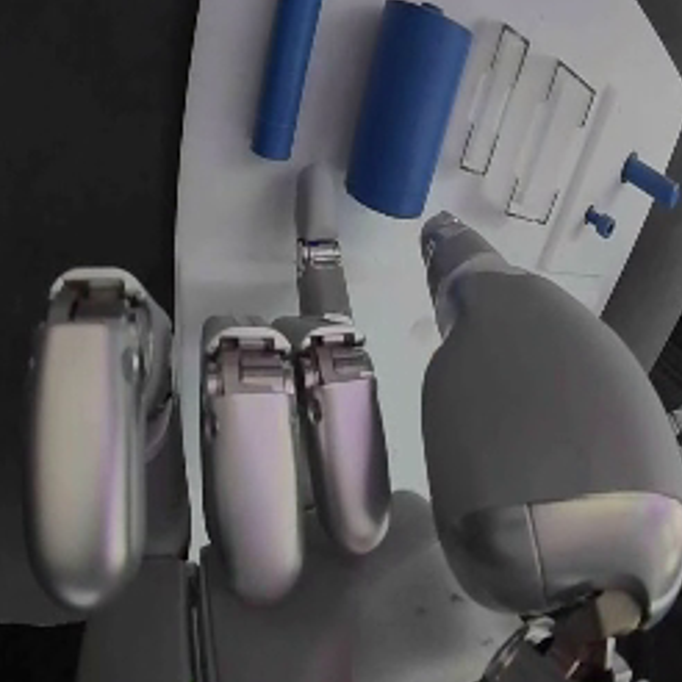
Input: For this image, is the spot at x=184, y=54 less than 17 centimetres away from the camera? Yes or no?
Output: Yes
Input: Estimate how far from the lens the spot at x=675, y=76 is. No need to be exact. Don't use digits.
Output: Nineteen centimetres
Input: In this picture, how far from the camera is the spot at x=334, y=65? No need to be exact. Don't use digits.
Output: Twelve centimetres
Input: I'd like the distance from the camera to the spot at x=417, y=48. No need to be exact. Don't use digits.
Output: Ten centimetres
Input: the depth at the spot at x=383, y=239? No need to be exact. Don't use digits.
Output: Seventeen centimetres
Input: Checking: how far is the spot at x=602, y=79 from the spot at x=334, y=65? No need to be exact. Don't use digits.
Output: Eighteen centimetres
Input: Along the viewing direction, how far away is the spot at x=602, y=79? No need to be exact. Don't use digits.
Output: Seventeen centimetres
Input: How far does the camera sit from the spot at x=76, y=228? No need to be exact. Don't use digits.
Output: Twelve centimetres
